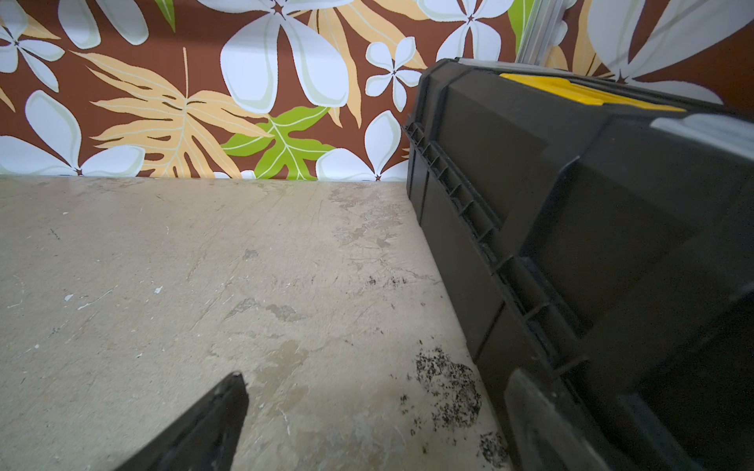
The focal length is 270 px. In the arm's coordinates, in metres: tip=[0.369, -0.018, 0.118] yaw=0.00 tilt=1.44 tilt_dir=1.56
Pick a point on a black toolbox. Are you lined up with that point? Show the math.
Black toolbox: at (585, 207)
Where the gripper would land if lowered vertically: below the picture
Gap right in the picture ≈ 0.088 m
Gap up in the picture ≈ 0.053 m
Picture right, in the arm's axes = (cos(yaw), sin(yaw)) = (cos(0.00), sin(0.00)) = (1.000, 0.000)
Picture up, in the arm's axes = (-sin(yaw), cos(yaw)) = (0.000, 1.000)
Move = gap right × picture right + gap up × picture up = 0.088 × (1.000, 0.000) + 0.053 × (0.000, 1.000) = (0.088, 0.053) m
New position = tip + move = (0.369, -0.018) + (0.088, 0.053) = (0.457, 0.035) m
Length of the move = √(0.088² + 0.053²) = 0.103 m
Lined up (within 0.02 m)? 0.103 ≥ 0.02, so no
